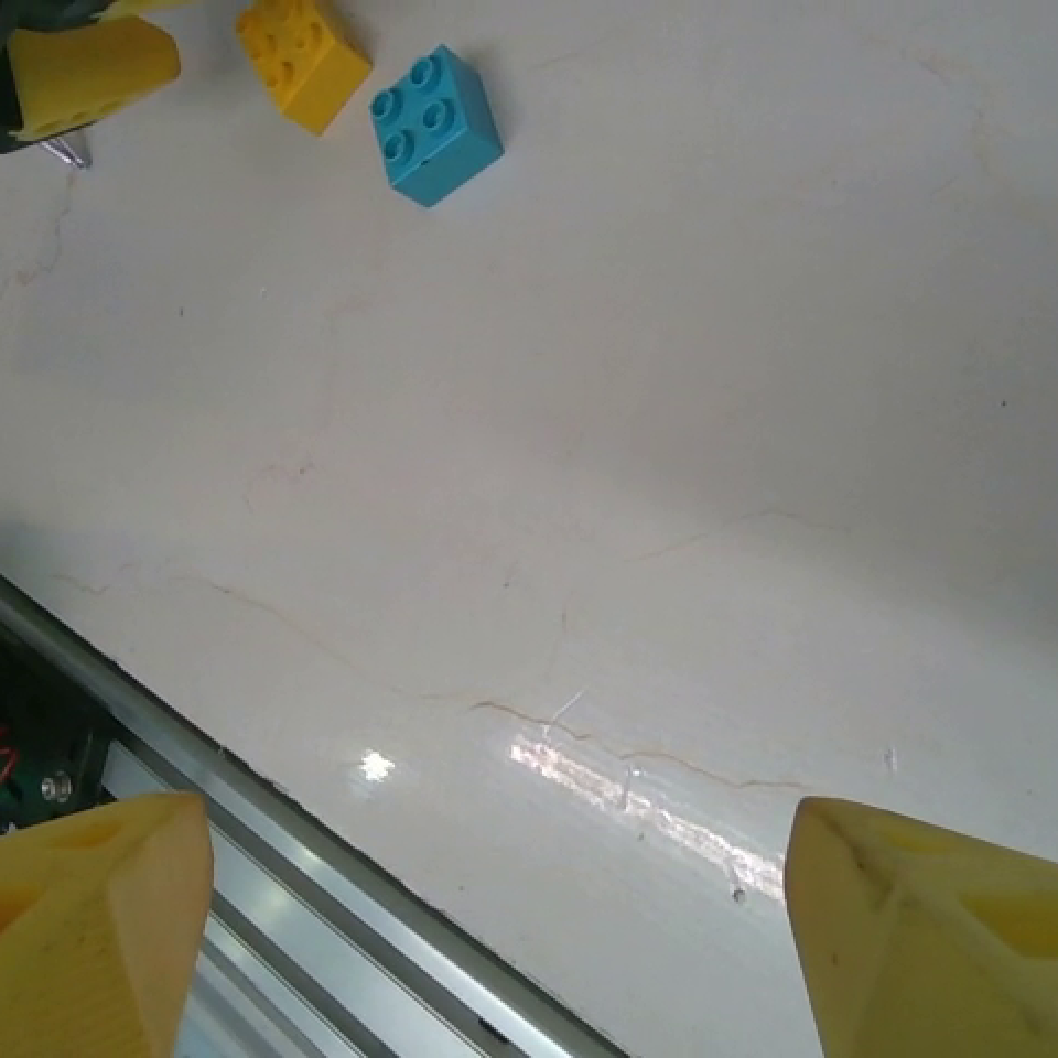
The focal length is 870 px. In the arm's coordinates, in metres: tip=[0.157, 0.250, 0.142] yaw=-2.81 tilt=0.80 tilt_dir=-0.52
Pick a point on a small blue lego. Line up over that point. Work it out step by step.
Small blue lego: at (435, 131)
Where the gripper would land: (813, 723)
Offset right in the image ≈ -0.095 m
Offset up in the image ≈ 0.166 m
Image right, in the arm's axes = (cos(yaw), sin(yaw)) = (cos(-2.81), sin(-2.81)) = (-0.946, -0.326)
Image up, in the arm's axes = (-sin(yaw), cos(yaw)) = (0.326, -0.946)
Move = offset right · image right + offset up · image up = -0.095 · (-0.946, -0.326) + 0.166 · (0.326, -0.946) = (0.144, -0.126) m
Target = tip + move = (0.157, 0.250) + (0.144, -0.126) = (0.301, 0.124) m
Distance to move = √(0.144² + (-0.126)²) = 0.191 m
Lined up already (within 0.02 m)? 0.191 ≥ 0.02, so no
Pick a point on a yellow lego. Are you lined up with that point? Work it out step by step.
Yellow lego: at (298, 45)
Where the gripper would land: (813, 723)
Offset right in the image ≈ -0.155 m
Offset up in the image ≈ 0.217 m
Image right, in the arm's axes = (cos(yaw), sin(yaw)) = (cos(-2.81), sin(-2.81)) = (-0.946, -0.326)
Image up, in the arm's axes = (-sin(yaw), cos(yaw)) = (0.326, -0.946)
Move = offset right · image right + offset up · image up = -0.155 · (-0.946, -0.326) + 0.217 · (0.326, -0.946) = (0.217, -0.155) m
Target = tip + move = (0.157, 0.250) + (0.217, -0.155) = (0.374, 0.095) m
Distance to move = √(0.217² + (-0.155)²) = 0.267 m
Lined up (within 0.02 m)? 0.267 ≥ 0.02, so no
